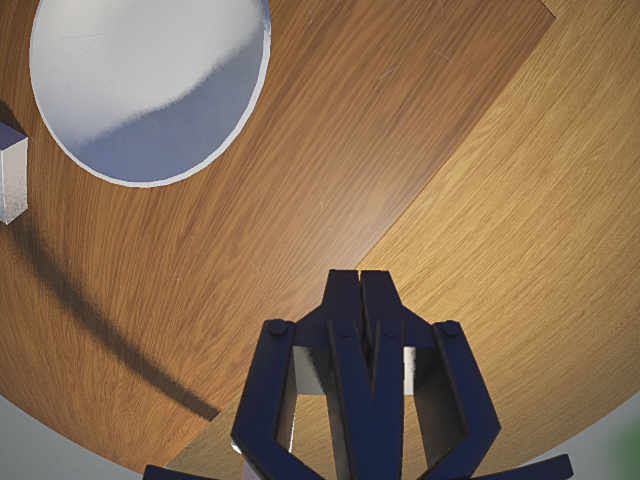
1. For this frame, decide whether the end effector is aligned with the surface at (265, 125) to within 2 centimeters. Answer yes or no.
no
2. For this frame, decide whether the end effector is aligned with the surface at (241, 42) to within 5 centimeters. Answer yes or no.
no
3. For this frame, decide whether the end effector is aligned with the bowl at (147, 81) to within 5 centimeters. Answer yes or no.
no
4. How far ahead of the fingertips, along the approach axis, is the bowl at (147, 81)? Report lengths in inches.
4.4
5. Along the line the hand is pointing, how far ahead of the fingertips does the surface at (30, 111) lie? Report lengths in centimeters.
11.6
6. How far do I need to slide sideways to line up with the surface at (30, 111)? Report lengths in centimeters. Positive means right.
-23.7
